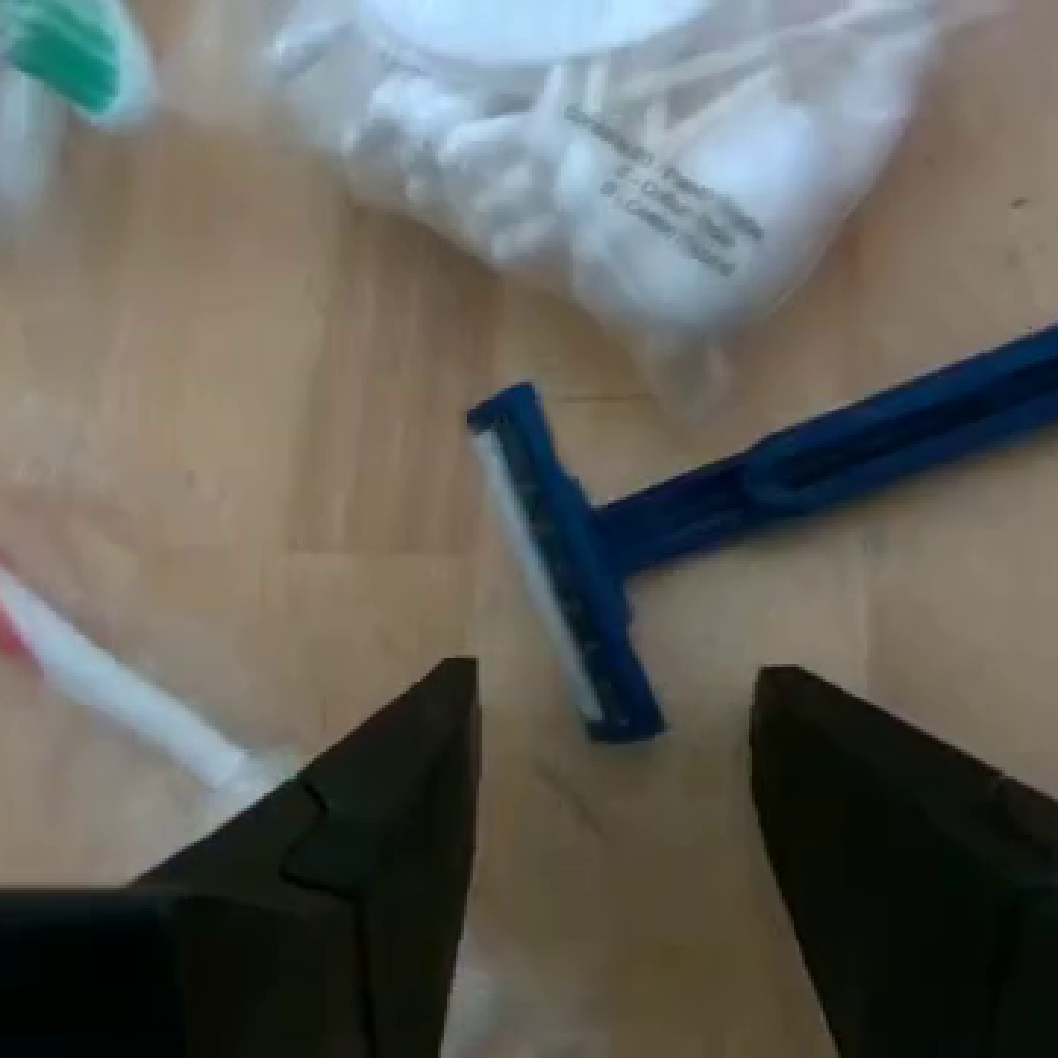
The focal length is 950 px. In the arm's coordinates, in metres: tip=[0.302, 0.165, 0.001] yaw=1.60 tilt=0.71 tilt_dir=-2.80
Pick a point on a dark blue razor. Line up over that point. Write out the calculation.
Dark blue razor: at (586, 601)
Going straight down, the gripper lands at: (612, 697)
Error right in the image ≈ -0.001 m
Error up in the image ≈ 0.010 m
Image right, in the arm's axes = (cos(yaw), sin(yaw)) = (cos(1.60), sin(1.60)) = (-0.029, 1.000)
Image up, in the arm's axes = (-sin(yaw), cos(yaw)) = (-1.000, -0.029)
Move = error right · image right + error up · image up = -0.001 · (-0.029, 1.000) + 0.010 · (-1.000, -0.029) = (-0.010, -0.001) m
New position = tip + move = (0.302, 0.165) + (-0.010, -0.001) = (0.292, 0.164) m
Length of the move = √((-0.010)² + (-0.001)²) = 0.010 m
Lined up before the move (within 0.02 m)? 0.010 < 0.02, so yes
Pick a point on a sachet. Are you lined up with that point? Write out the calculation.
Sachet: at (601, 133)
Going straight down, the gripper lands at: (612, 697)
Error right in the image ≈ 0.004 m
Error up in the image ≈ 0.061 m
Image right, in the arm's axes = (cos(yaw), sin(yaw)) = (cos(1.60), sin(1.60)) = (-0.029, 1.000)
Image up, in the arm's axes = (-sin(yaw), cos(yaw)) = (-1.000, -0.029)
Move = error right · image right + error up · image up = 0.004 · (-0.029, 1.000) + 0.061 · (-1.000, -0.029) = (-0.061, 0.002) m
New position = tip + move = (0.302, 0.165) + (-0.061, 0.002) = (0.241, 0.167) m
Length of the move = √((-0.061)² + 0.002²) = 0.061 m
Lined up (within 0.02 m)? 0.061 ≥ 0.02, so no
